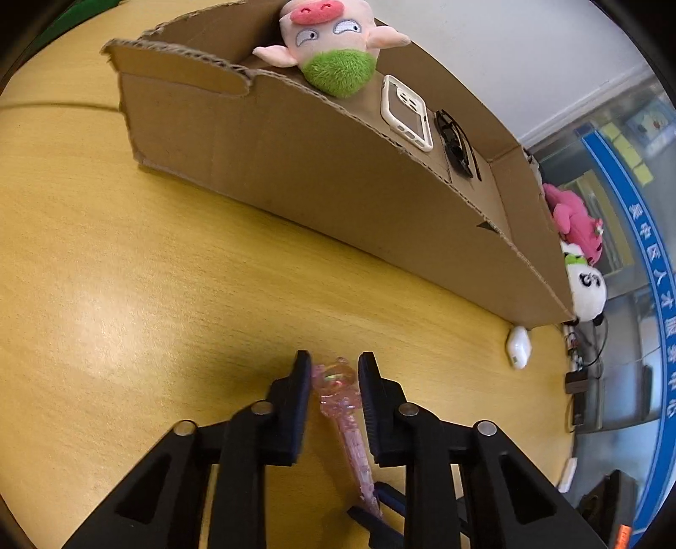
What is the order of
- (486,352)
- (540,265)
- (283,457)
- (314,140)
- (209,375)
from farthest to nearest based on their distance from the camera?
(540,265), (486,352), (209,375), (314,140), (283,457)

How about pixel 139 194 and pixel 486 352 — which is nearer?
pixel 139 194

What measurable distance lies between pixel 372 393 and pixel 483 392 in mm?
197

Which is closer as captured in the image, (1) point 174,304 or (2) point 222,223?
(1) point 174,304

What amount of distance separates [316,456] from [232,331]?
3.24 inches

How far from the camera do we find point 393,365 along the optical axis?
6.56 inches

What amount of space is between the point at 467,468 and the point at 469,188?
35.4 centimetres

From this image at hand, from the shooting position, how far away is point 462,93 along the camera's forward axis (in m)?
0.31

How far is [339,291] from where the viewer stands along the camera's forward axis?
16.1 centimetres

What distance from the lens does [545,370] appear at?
34.0 centimetres

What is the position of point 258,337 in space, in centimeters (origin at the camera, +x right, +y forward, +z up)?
(-3.9, 12.8, -2.4)

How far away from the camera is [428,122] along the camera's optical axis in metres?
0.30

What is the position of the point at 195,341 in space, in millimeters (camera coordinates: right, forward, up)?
(-67, 111, -24)

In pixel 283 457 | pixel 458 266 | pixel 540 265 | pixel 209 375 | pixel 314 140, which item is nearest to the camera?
pixel 283 457

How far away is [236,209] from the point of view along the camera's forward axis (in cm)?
14.1

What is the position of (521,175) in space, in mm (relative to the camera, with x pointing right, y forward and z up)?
(351, 356, 216)

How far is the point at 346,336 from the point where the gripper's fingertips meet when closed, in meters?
0.03

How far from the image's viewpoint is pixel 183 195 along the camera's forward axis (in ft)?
0.41

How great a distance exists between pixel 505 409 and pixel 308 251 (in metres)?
0.28

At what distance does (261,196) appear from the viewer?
13.1cm

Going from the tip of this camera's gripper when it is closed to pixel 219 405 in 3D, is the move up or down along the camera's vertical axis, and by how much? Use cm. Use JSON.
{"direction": "down", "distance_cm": 2.0}

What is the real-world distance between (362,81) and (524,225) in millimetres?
344

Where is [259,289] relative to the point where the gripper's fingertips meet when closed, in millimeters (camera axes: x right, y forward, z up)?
(-40, 5, 36)

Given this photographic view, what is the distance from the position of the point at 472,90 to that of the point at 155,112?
1.08 meters

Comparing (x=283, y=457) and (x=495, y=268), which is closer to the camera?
(x=283, y=457)

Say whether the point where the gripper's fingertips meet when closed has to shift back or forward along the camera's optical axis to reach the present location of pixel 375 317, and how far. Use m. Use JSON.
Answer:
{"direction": "forward", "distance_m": 0.039}

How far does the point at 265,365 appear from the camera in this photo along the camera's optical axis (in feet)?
0.41
